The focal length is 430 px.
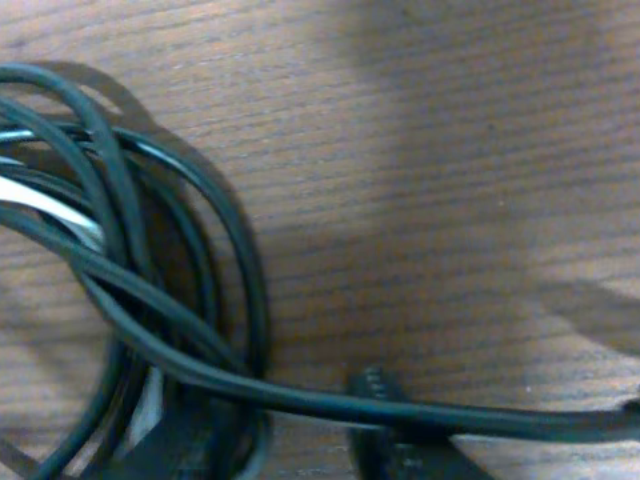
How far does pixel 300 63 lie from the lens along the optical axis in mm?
105

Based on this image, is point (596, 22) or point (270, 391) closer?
point (270, 391)

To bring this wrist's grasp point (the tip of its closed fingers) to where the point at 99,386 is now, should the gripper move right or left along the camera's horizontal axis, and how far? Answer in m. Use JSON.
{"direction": "left", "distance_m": 0.045}

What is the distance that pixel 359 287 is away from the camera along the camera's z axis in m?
0.10

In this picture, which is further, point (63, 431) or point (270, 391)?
point (63, 431)

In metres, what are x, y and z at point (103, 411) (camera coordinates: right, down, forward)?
(-0.051, 0.040, 0.098)

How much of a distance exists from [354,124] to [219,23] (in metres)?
0.04

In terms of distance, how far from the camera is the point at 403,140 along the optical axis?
10.2cm

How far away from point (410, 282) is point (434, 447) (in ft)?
0.14

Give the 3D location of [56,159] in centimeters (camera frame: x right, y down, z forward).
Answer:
(-6.7, -2.0, 10.5)

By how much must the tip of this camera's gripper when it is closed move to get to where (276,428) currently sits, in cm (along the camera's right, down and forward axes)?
(-0.4, 0.9, 0.3)

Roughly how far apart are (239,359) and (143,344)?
0.02m

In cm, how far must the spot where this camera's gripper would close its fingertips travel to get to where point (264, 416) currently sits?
0.9

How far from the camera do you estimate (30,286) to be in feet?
0.35

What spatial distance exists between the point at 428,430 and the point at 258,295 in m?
0.05

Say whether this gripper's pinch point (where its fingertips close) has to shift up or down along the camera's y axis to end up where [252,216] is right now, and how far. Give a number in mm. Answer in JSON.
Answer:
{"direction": "up", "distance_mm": 39}

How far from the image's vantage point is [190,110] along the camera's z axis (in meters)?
0.11

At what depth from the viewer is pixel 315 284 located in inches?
3.96

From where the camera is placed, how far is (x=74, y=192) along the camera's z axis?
0.10 m

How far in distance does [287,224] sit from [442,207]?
3.6 centimetres

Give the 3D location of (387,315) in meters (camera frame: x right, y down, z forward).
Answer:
(0.015, 0.017, 0.099)

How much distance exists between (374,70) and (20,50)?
0.09 m

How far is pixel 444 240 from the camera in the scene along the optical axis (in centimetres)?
9.9

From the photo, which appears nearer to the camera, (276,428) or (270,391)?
(270,391)

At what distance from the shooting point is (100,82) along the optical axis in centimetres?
10.9
